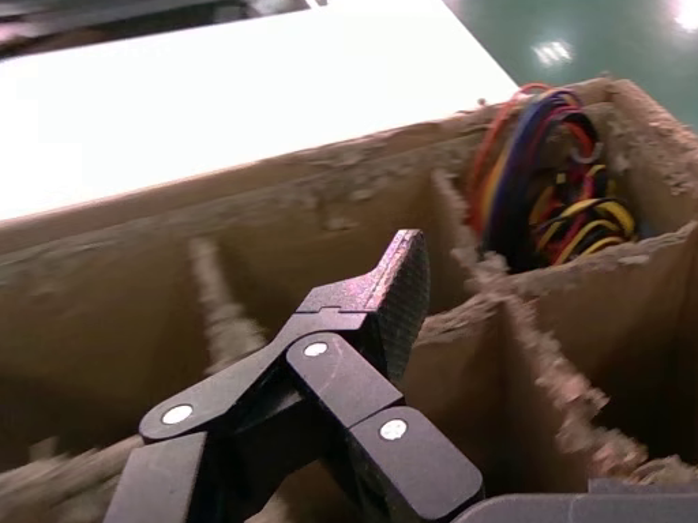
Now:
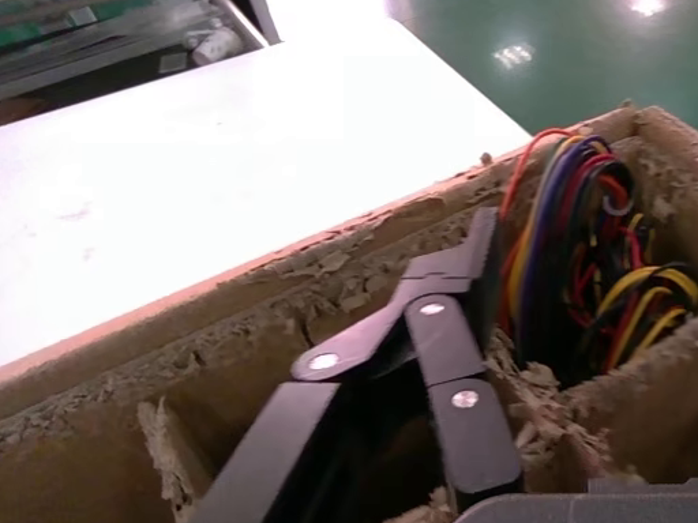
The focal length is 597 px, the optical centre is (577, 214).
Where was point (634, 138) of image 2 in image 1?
[606, 103]
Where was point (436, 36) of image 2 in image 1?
[479, 21]
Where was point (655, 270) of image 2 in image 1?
[598, 201]
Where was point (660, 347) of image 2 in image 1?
[591, 257]
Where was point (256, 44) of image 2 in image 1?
[305, 4]
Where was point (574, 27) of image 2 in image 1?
[613, 30]
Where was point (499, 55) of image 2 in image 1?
[536, 48]
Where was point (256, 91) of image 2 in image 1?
[303, 46]
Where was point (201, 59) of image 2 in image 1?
[252, 12]
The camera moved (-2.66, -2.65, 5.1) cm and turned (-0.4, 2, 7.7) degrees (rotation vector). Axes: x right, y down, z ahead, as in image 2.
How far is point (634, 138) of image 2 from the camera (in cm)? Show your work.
Match in image 1: (606, 103)
Lens distortion: small
With the camera's turn undone = (606, 103) rotated by (0.4, -2, -7.7) degrees = (570, 97)
Parallax in x = 570 - 634 = -64 px
Pixels from centre = 570 - 577 = -7 px
Depth = (focal length · move right - pixels from centre · move ahead) / parallax = (597 · (-2.66) - (-7) · 5.1) / (-64) = (-1588.02 - (-35.7)) / (-64) = -1552.32 / (-64) = 24.3 cm
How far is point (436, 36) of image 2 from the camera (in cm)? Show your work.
Match in image 1: (479, 21)
Lens distortion: small
With the camera's turn undone = (479, 21) rotated by (0.4, -2, -7.7) degrees = (432, 31)
Parallax in y = 31 - 36 = -5 px, too small to triangulate
Depth by eye ≈ 213.7 cm
